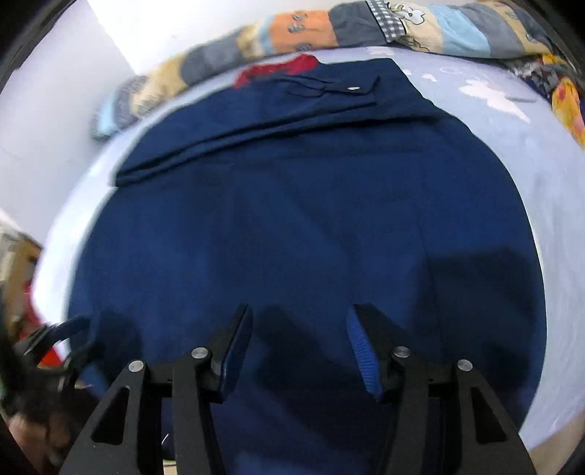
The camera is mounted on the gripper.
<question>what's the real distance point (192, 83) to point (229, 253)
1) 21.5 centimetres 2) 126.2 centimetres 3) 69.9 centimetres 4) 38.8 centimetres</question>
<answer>3</answer>
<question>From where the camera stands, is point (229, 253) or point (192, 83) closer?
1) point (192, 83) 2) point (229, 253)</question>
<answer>2</answer>
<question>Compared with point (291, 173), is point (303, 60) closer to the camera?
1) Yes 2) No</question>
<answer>2</answer>
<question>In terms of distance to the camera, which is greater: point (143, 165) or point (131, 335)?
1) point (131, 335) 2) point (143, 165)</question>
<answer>2</answer>
